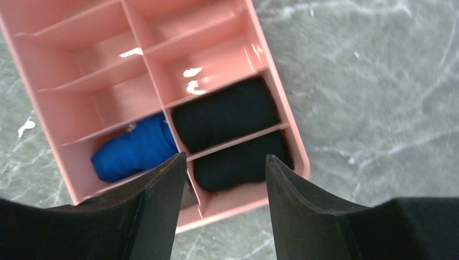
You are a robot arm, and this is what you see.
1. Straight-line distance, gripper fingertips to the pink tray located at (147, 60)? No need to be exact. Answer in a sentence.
The pink tray is located 152mm from the end effector's fingertips.
